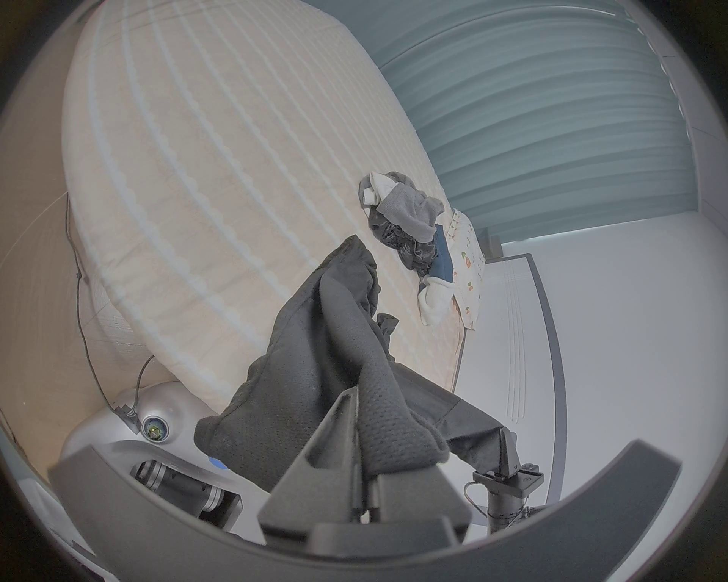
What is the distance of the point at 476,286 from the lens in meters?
0.896

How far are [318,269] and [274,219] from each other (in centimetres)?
10.7

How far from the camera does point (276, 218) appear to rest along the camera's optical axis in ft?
0.932

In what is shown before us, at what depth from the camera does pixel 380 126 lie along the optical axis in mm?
616

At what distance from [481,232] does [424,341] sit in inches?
55.51

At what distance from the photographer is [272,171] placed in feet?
0.919

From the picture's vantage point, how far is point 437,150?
125.4 cm

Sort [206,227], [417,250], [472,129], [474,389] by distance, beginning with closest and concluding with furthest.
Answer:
[206,227]
[417,250]
[474,389]
[472,129]

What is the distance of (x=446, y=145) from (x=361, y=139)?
3.741 feet

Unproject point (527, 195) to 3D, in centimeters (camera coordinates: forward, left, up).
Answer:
(113.2, -124.9, 72.5)

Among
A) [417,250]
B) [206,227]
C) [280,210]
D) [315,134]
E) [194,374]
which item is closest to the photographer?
[194,374]

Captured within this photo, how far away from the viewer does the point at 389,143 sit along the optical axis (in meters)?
0.650

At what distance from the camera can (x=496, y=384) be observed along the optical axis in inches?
24.65

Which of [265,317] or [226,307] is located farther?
[265,317]

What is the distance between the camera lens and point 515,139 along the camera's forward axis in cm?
92.9

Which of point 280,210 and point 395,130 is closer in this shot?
point 280,210

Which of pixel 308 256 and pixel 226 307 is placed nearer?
pixel 226 307

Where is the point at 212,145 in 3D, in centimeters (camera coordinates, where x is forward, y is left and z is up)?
(20.3, 22.3, 21.5)

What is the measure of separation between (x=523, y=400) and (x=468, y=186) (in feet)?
4.885

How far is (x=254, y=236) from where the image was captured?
0.833ft

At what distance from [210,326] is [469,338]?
3.239 ft

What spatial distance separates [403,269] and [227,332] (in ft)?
1.527

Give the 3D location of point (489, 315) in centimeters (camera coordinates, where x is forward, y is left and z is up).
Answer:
(91.5, -65.5, -12.6)
